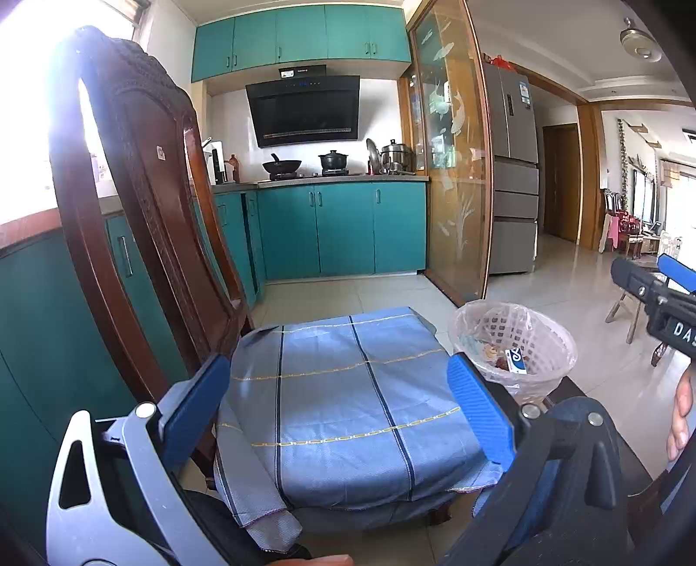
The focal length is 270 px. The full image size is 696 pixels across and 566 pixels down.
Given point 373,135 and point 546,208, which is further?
point 546,208

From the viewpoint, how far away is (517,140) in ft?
5.246

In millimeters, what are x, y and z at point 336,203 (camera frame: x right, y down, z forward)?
(-8, -559, 1896)

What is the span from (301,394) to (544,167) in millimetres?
5601

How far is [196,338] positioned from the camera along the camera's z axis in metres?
0.322

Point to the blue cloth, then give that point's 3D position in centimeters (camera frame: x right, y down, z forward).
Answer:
(348, 400), at (1.7, 19.3, 39.7)

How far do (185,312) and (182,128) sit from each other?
35.7 cm

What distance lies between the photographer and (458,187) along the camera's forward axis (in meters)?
1.453

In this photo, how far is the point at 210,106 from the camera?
194.4 centimetres

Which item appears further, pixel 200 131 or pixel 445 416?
pixel 200 131

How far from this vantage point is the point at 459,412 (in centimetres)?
33.4

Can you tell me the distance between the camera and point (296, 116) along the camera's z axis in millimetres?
1936

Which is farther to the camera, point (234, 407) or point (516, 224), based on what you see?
point (516, 224)

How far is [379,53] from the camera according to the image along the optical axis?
1.554 meters

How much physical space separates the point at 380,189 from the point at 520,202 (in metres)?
1.215

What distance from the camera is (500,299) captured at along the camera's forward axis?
64.28 inches

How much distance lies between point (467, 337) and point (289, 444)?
16.05 inches

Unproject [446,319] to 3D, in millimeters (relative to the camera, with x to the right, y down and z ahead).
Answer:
(638, 233, 1458)
